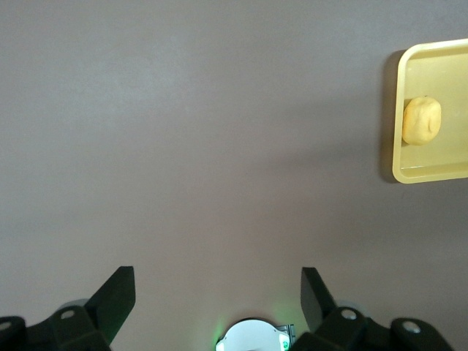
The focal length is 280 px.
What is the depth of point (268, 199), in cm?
61.3
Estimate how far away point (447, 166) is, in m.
0.59
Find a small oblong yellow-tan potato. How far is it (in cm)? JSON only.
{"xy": [423, 111], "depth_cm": 52.1}
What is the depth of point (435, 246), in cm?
64.3
